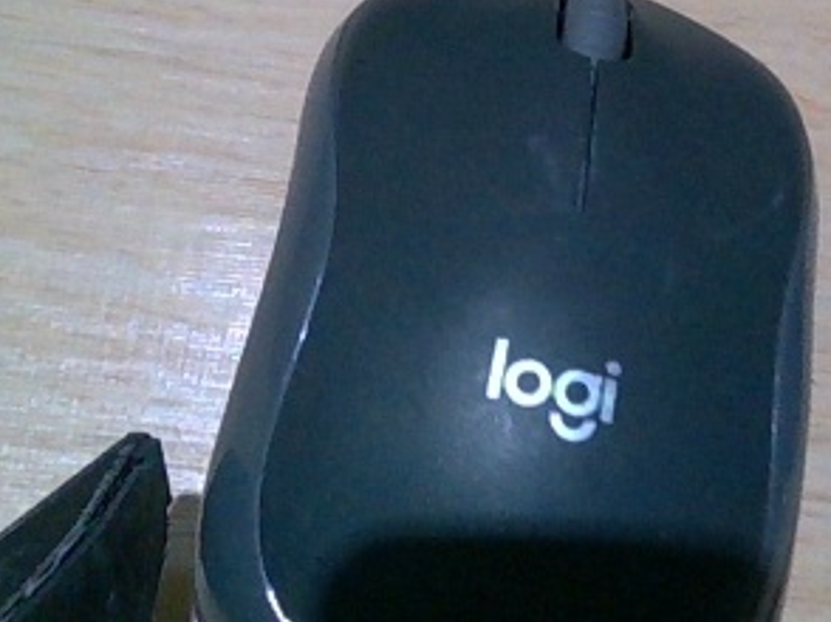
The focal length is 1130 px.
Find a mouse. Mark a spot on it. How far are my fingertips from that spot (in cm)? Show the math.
Where the fingertips would meet: pixel (612, 481), depth ≈ 10.0 cm
Mouse: pixel (501, 518), depth ≈ 9.1 cm
Forward = object depth - fingertip depth = 9.1 - 10.0 = -0.9 cm
Right of the fingertips ≈ -1.0 cm
Down from the fingertips ≈ 0.1 cm
Total distance = √(forward² + right² + down²) = √((-0.9)² + (-1.0)² + 0.1²) = 1.3 cm
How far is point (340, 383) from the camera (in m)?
0.10
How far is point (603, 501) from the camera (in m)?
0.09
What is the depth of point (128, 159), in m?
0.14
